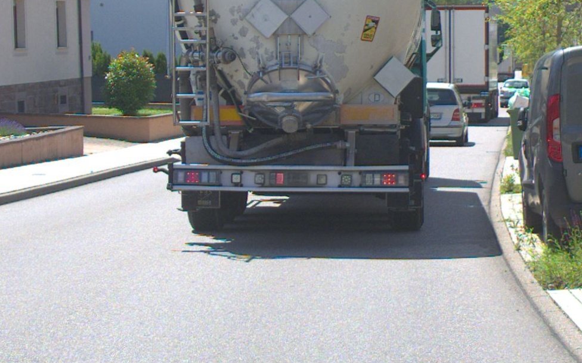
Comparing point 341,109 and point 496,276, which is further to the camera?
point 341,109

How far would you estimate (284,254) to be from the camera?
757 inches

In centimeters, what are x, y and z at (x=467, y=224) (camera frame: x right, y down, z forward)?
(202, 49, 2344)

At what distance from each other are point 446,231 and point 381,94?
2.90 m

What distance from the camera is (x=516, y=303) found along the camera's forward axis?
14945 millimetres

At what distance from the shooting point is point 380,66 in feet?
63.7

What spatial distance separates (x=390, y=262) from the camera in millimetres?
18500

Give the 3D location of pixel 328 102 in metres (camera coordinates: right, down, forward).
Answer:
(0.35, -0.72, 18.69)

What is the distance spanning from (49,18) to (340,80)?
35.6 meters

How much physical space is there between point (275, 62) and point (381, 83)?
3.78 ft

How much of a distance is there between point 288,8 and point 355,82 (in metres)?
0.96

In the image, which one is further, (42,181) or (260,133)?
(42,181)

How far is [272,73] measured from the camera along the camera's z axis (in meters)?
19.1

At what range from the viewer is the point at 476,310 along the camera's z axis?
47.6ft

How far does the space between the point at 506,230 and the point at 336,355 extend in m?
10.3

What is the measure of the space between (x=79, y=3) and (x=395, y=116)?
38.7 metres

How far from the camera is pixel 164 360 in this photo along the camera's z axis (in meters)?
11.8

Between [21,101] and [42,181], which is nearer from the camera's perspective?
[42,181]

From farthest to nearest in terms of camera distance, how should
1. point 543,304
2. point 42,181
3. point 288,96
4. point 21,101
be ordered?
1. point 21,101
2. point 42,181
3. point 288,96
4. point 543,304

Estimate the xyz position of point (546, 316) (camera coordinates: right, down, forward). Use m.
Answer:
(1.75, 0.92, 14.08)

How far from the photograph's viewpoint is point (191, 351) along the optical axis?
39.9 ft

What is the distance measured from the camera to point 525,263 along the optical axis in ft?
58.6

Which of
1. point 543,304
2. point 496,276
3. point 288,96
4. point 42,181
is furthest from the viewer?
point 42,181
